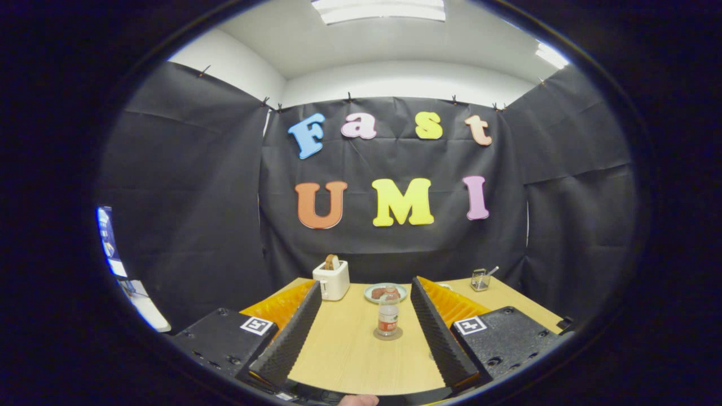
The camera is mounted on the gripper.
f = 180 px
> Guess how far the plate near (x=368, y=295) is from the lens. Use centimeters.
76.1 cm
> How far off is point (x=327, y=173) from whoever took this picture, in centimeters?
109.7 cm
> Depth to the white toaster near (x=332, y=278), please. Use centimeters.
71.5 cm
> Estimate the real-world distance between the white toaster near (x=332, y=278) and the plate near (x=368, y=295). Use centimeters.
19.4 cm
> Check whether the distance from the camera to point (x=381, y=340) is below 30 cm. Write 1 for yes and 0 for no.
0
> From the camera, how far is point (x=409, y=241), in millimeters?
1002 mm
